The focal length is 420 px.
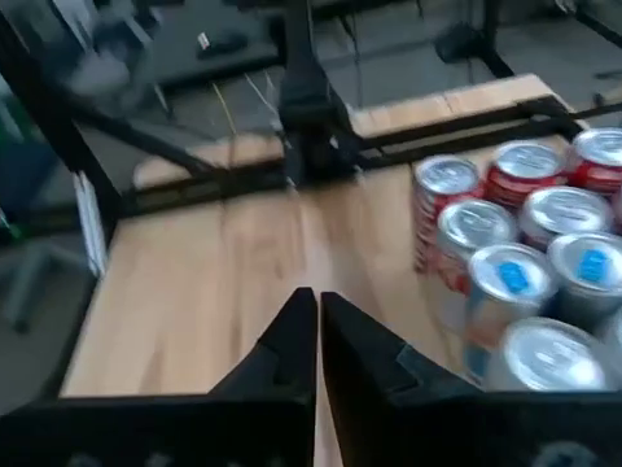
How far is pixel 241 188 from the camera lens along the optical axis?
0.699 m

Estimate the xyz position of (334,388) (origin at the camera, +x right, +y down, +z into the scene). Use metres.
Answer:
(0.005, 0.032, 0.087)

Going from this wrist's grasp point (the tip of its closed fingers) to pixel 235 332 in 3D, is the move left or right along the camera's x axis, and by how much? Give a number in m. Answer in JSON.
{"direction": "left", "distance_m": 0.098}

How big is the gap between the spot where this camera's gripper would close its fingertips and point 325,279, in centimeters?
44.1

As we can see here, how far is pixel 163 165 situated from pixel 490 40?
239.4 cm

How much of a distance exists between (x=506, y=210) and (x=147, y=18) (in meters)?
2.747

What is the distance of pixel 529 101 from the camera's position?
69.2 centimetres

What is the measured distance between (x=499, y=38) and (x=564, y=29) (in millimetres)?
351

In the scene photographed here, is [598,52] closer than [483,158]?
No

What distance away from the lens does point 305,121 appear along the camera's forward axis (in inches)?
23.76

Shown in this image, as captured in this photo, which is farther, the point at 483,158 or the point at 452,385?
the point at 483,158

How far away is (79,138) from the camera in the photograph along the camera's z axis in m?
0.596

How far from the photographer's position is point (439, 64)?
2.552 meters

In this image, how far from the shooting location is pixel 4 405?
4.846ft

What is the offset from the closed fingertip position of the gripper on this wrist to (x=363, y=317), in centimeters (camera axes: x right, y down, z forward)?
(0.7, -0.1, -2.1)

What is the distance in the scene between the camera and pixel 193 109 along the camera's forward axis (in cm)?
103.1

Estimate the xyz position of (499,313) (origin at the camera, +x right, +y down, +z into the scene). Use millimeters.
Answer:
(126, 54, 289)

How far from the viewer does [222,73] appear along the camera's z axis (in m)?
0.967

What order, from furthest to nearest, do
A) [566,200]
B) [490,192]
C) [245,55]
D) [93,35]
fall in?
[93,35] → [245,55] → [490,192] → [566,200]

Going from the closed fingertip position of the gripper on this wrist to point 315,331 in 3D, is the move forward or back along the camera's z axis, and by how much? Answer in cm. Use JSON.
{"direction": "back", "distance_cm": 3.0}

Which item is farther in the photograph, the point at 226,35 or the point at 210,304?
the point at 226,35

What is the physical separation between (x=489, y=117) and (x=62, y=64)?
294.6cm

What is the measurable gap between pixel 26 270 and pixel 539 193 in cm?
209.8

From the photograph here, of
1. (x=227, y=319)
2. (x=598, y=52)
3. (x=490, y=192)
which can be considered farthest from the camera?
(x=598, y=52)

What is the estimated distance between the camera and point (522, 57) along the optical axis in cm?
242.3

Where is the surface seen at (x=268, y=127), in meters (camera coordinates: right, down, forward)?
(-0.085, -0.210, 0.832)

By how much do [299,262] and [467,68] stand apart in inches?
91.40
